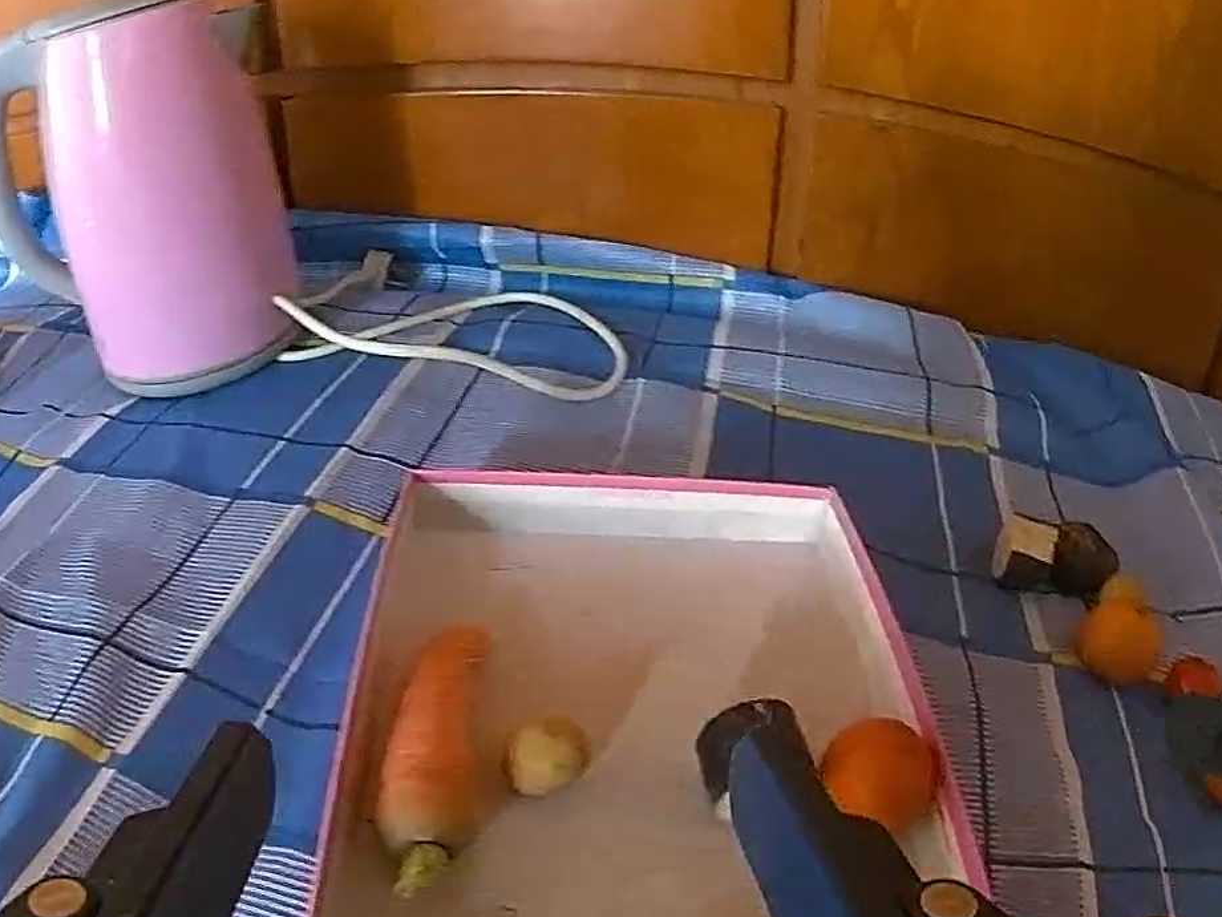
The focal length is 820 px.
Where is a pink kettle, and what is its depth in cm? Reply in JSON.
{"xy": [156, 145], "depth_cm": 38.7}
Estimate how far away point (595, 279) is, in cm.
56.3
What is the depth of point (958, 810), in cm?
21.0
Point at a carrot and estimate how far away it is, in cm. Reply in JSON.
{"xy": [428, 806], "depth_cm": 21.8}
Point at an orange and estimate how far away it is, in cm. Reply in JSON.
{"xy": [878, 768], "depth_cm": 22.0}
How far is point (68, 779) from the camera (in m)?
0.253
